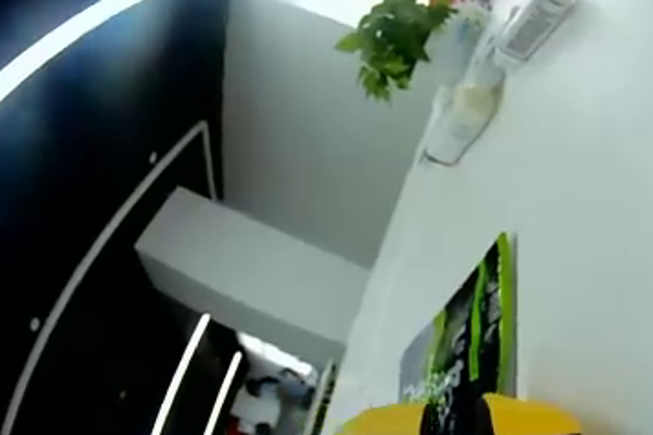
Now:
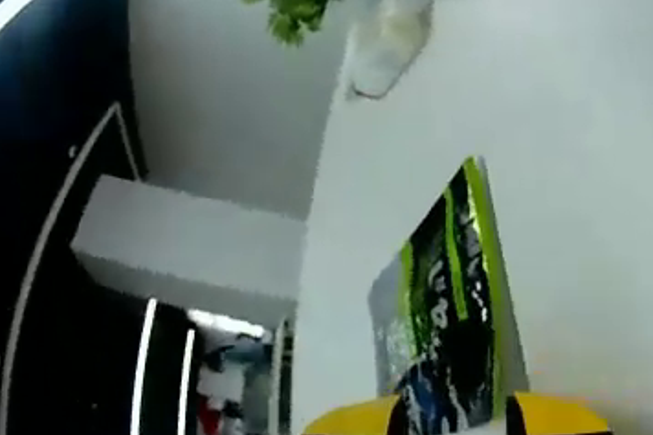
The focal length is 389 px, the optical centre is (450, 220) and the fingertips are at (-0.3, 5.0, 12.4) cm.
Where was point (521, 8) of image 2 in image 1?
[577, 88]
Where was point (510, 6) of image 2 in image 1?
[571, 88]
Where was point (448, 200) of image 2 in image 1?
[481, 272]
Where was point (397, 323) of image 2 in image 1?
[421, 383]
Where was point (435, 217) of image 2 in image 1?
[468, 287]
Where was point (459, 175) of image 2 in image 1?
[493, 248]
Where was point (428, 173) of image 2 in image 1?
[471, 243]
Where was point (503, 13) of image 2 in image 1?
[563, 95]
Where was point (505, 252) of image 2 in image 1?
[518, 321]
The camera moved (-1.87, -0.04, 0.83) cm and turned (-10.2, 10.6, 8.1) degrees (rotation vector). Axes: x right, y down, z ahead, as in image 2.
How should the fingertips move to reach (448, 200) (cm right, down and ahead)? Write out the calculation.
Match in image 1: (481, 272)
Lens distortion: small
With the camera's turn undone = (481, 272) rotated by (10.2, -10.6, -8.1) degrees = (411, 203)
Disparity in x = 411 - 448 = -37 px
Pixels from centre = 411 - 450 = -39 px
Depth = (focal length * move right - pixels from centre * move ahead) / disparity = (389 * (-1.87) - (-39) * 0.83) / (-37) = (-727.43 - (-32.37)) / (-37) = -695.06 / (-37) = 18.8 cm
Right of the camera = (x - centre x) * depth / focal length = (448 - 450) * 18.8 / 389 = -0.1 cm
Down from the camera = (y - centre y) * depth / focal length = (200 - 220) * 18.8 / 389 = -1.0 cm
From the fingertips = (right, down, depth) - fingertips = (-0.1, -1.0, 18.8) - (-0.3, 5.0, 12.4) = (0.2, -6.0, 6.4) cm
Between the fingers? no
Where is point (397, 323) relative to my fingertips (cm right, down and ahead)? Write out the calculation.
Match in image 1: (421, 383)
Lens distortion: small
With the camera's turn undone = (421, 383) rotated by (10.2, -10.6, -8.1) degrees = (369, 317)
Disparity in x = 369 - 397 = -28 px
Pixels from centre = 369 - 450 = -81 px
Depth = (focal length * move right - pixels from centre * move ahead) / disparity = (389 * (-1.87) - (-81) * 0.83) / (-28) = (-727.43 - (-67.23)) / (-28) = -660.2 / (-28) = 23.6 cm
Right of the camera ~ -3.3 cm
Down from the camera ~ 6.4 cm
From the fingertips = (right, down, depth) - fingertips = (-3.3, 6.4, 23.6) - (-0.3, 5.0, 12.4) = (-3.0, 1.4, 11.2) cm
Between the fingers? no
